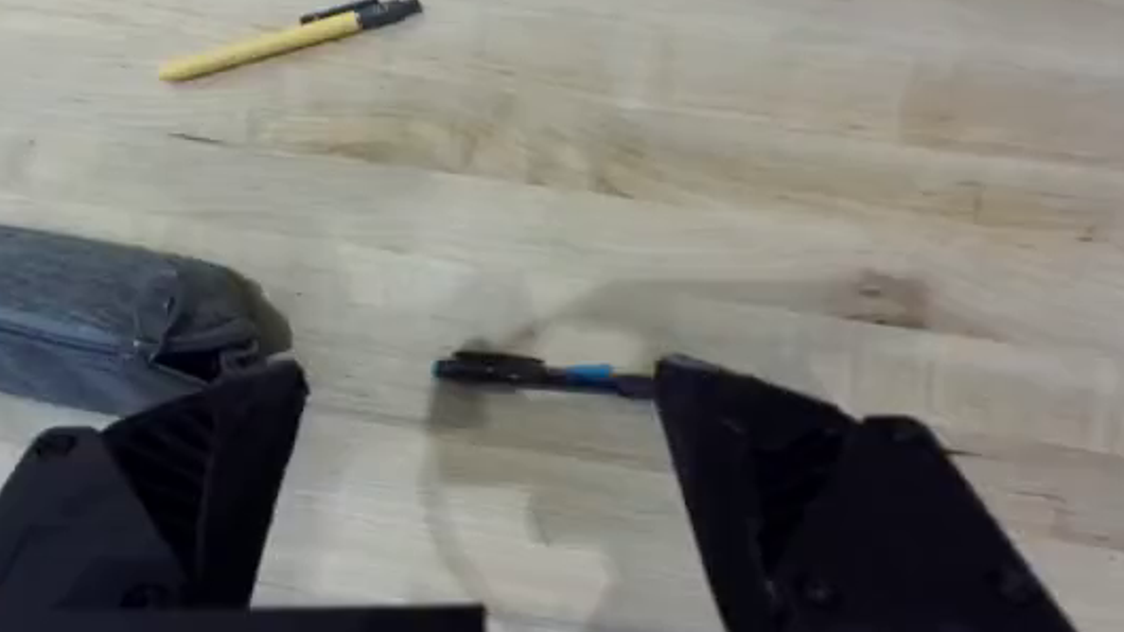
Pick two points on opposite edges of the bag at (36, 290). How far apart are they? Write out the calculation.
True size: about 8.0 cm
Opposite edges: (19, 393), (46, 234)
Apparent size = sqrt((46 - 19)^2 + (393 - 234)^2) = 161 px
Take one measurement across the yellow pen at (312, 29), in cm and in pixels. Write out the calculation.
True size: about 14.4 cm
Opposite edges: (160, 71), (418, 0)
Apparent size = sqrt((418 - 160)^2 + (71 - 0)^2) = 268 px
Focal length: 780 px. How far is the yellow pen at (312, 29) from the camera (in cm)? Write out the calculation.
Depth = focal length * true size / apparent size = 780 * 14.4 / 268 = 41.9 cm
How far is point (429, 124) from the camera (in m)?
0.41
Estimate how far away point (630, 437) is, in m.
0.39
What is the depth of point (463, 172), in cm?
40.6
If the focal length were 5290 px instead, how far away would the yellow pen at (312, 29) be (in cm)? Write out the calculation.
Depth = focal length * true size / apparent size = 5290 * 14.4 / 268 = 284.2 cm
